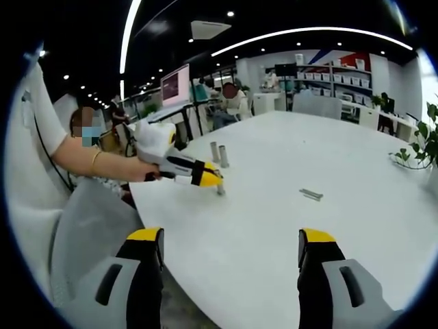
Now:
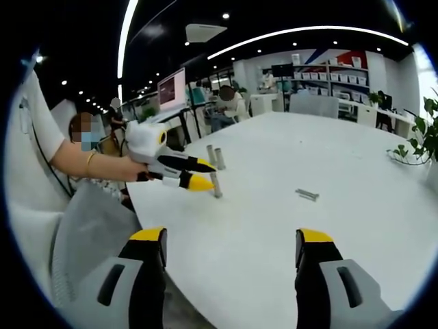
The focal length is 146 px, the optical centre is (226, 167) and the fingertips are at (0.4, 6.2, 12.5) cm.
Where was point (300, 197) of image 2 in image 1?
[304, 197]
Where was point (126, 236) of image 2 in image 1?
[124, 234]
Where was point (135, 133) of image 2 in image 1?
[145, 133]
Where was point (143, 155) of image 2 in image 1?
[152, 155]
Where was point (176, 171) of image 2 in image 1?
[188, 169]
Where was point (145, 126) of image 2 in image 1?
[155, 126]
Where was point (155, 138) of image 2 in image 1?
[165, 138]
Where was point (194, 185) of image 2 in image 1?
[204, 181]
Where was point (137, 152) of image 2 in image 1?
[146, 152]
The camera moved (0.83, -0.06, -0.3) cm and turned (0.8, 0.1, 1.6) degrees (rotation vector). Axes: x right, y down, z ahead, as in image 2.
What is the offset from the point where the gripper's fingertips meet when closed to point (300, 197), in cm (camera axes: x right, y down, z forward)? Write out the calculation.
Match in image 1: (304, 197)
Lens distortion: too large to triangulate
Depth by eye ≈ 27.7 cm
Right of the camera ≈ 15.9 cm
Down from the camera ≈ 6.5 cm
From the fingertips = (right, down, depth) − fingertips = (15.9, 6.5, 27.7) − (0.4, 6.2, 12.5) = (15.5, 0.3, 15.2) cm
Between the fingers? no
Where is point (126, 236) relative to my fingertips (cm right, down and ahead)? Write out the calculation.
Match in image 1: (124, 234)
Lens distortion: too large to triangulate
Depth by eye ≈ 23.8 cm
Right of the camera ≈ -22.1 cm
Down from the camera ≈ 15.2 cm
From the fingertips = (right, down, depth) − fingertips = (-22.1, 15.2, 23.8) − (0.4, 6.2, 12.5) = (-22.5, 9.0, 11.3) cm
Between the fingers? no
